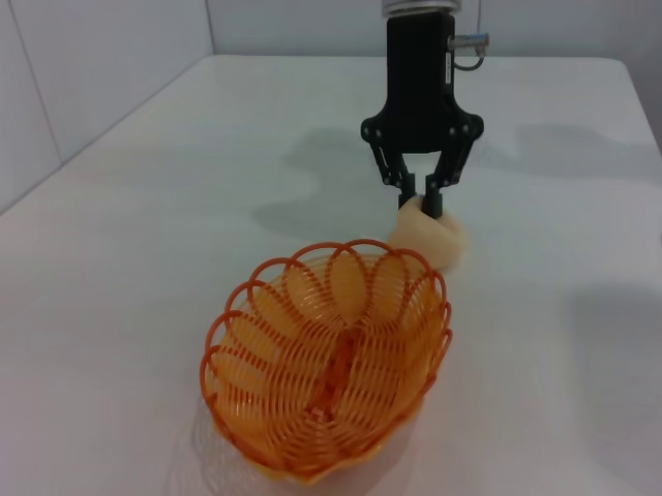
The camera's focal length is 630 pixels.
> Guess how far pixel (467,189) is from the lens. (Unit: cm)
around 57.5 cm
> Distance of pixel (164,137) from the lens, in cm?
around 71.3 cm
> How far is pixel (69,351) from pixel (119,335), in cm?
around 3.3 cm
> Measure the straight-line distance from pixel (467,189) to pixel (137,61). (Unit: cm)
around 44.5 cm
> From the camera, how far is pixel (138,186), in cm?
around 61.8 cm
